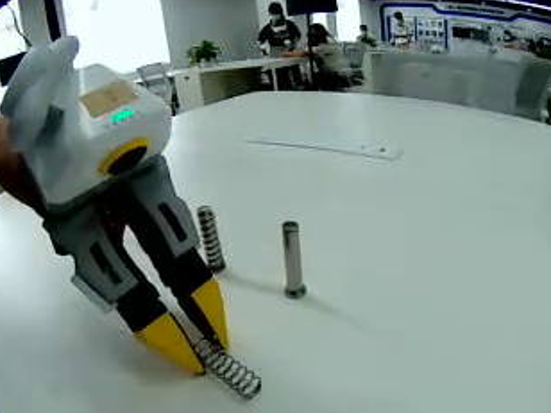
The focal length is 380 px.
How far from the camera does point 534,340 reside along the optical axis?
0.20m

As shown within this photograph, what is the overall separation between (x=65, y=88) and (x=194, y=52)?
14.759 feet

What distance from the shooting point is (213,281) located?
0.23m

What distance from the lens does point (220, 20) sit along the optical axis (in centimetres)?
566.7

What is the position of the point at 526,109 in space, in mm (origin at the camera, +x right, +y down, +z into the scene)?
(848, -376, 1064)

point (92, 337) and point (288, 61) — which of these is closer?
point (92, 337)

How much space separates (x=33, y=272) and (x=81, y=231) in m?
0.24

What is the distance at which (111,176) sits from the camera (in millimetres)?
177

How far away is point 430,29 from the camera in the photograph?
19.605 feet

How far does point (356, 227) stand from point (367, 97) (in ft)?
2.83

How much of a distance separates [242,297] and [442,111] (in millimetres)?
837

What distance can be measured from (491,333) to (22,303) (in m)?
0.41

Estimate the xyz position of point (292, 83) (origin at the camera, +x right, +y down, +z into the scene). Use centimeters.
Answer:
(19.3, -141.6, 414.7)

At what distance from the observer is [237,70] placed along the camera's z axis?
13.632ft

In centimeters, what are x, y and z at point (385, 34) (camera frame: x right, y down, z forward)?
(204.9, -335.4, 648.4)

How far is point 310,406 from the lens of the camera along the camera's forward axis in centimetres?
18.5

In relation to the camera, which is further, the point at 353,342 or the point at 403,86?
the point at 403,86

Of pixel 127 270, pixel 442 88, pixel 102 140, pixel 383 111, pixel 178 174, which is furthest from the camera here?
pixel 442 88

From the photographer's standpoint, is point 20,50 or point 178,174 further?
point 20,50

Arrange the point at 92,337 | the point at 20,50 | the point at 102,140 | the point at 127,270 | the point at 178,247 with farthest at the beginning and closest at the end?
the point at 20,50 → the point at 92,337 → the point at 178,247 → the point at 127,270 → the point at 102,140

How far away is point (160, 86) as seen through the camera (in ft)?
13.68

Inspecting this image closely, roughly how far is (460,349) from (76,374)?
0.26 meters

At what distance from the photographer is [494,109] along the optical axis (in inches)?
37.15
